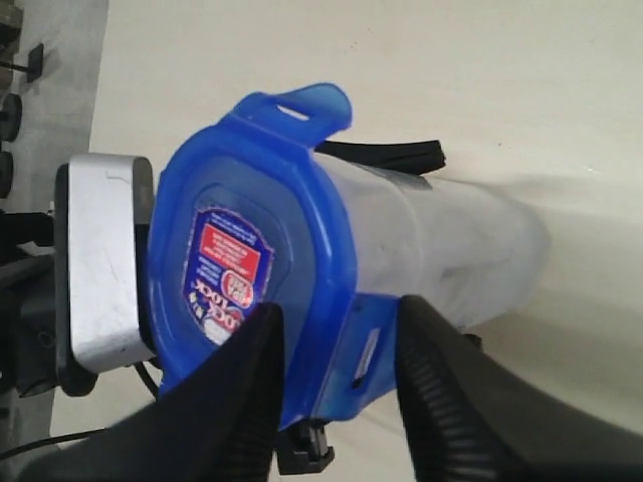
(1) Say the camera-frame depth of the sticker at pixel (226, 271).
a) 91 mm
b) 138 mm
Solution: b) 138 mm
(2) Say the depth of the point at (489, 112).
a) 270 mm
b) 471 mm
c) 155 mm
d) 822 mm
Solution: a) 270 mm
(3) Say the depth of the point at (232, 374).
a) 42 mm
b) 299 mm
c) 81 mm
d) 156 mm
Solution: c) 81 mm
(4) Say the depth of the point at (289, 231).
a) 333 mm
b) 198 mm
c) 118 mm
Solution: c) 118 mm
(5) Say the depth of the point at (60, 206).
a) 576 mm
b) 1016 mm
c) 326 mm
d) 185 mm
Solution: d) 185 mm
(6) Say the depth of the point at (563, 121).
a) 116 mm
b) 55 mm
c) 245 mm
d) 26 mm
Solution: c) 245 mm
